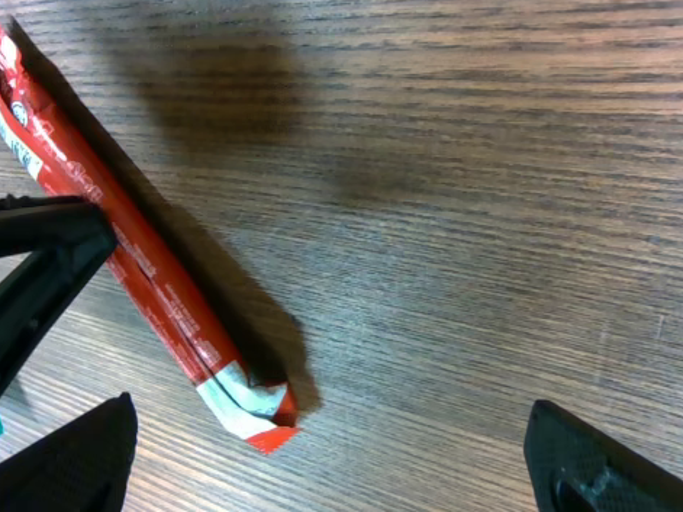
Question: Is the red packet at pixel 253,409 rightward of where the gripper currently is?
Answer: no

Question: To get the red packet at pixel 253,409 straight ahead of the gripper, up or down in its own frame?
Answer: down

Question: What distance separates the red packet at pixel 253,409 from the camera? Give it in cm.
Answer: ~13.5 cm

